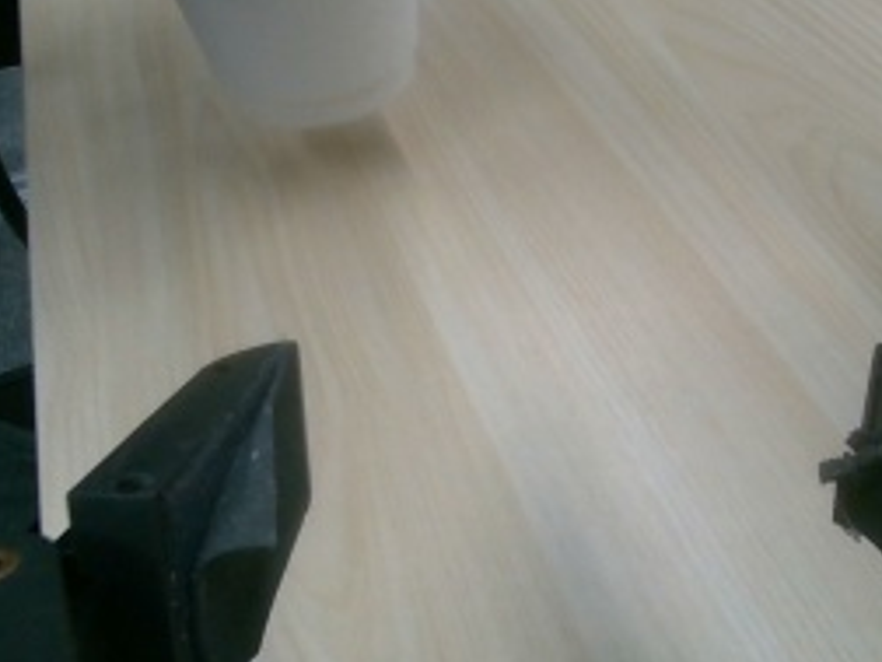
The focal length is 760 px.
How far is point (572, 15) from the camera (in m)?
0.313
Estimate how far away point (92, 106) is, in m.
0.285
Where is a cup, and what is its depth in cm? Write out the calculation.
Position in the image: (295, 1)
Edges: (187, 21), (418, 21)
Apparent size = 418 − 187 = 231 px
True size ≈ 6.8 cm
Depth = focal length × true size / apparent size = 760 × 6.8 / 231 = 22.4 cm
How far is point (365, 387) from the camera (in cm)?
20.4
